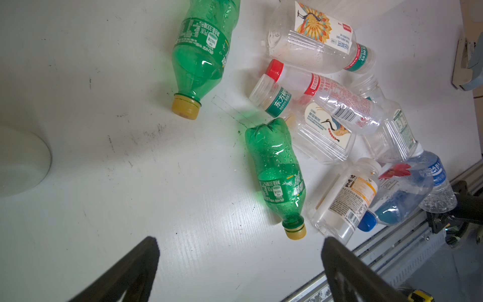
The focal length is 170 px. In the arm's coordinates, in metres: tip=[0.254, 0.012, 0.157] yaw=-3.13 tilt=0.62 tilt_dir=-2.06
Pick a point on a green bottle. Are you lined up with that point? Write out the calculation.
Green bottle: at (202, 47)
Going straight down, the gripper lands at: (203, 198)
Gap right in the picture ≈ -0.013 m
Gap up in the picture ≈ 0.159 m
Picture right, in the arm's axes = (cos(yaw), sin(yaw)) = (cos(-3.13), sin(-3.13)) = (-1.000, -0.012)
Picture up, in the arm's axes = (-sin(yaw), cos(yaw)) = (0.012, -1.000)
Move = gap right × picture right + gap up × picture up = -0.013 × (-1.000, -0.012) + 0.159 × (0.012, -1.000) = (0.015, -0.159) m
Target = tip + move = (0.254, 0.012) + (0.015, -0.159) = (0.269, -0.147) m
Distance to move = √(0.015² + (-0.159)²) = 0.160 m
Lined up (within 0.02 m)? 0.160 ≥ 0.02, so no
